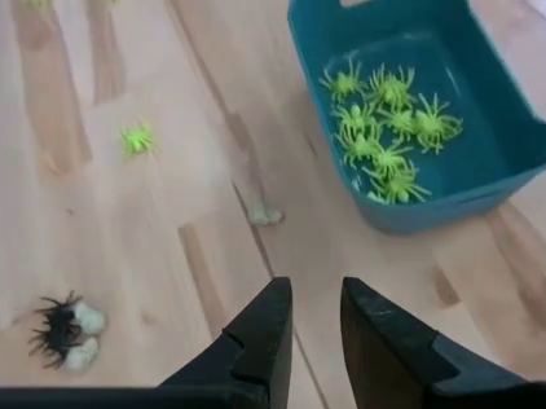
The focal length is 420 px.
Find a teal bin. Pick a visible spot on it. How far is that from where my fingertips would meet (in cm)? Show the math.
Where the fingertips would meet: pixel (325, 301), depth ≈ 10.9 cm
Teal bin: pixel (423, 34), depth ≈ 27.1 cm
Forward = object depth − fingertip depth = 27.1 − 10.9 = 16.2 cm
Right of the fingertips ≈ 7.9 cm
Down from the fingertips ≈ -14.4 cm
Distance = √(forward² + right² + down²) = √(16.2² + 7.9² + (-14.4)²) = 23.1 cm
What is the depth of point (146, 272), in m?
0.259
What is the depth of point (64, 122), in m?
0.320
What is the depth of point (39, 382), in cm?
24.6
